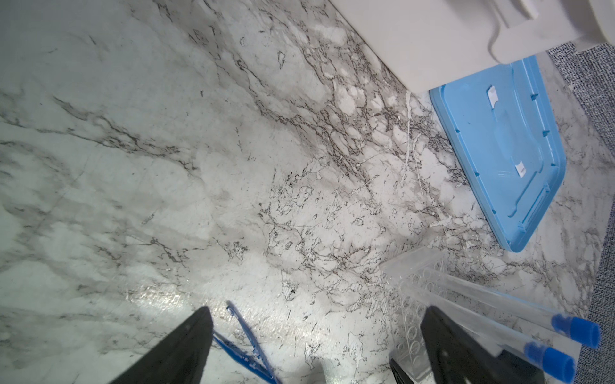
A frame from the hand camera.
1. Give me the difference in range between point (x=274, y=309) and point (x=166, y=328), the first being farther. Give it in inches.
1.5 in.
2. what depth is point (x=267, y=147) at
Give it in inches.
8.5 in.
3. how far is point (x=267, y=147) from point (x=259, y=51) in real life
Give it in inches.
3.4 in.
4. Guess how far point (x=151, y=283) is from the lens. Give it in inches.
7.2 in.
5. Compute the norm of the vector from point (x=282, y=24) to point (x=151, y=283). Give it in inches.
10.1 in.
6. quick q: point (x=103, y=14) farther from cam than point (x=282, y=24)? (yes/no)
No.
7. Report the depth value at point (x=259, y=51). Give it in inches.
8.3 in.
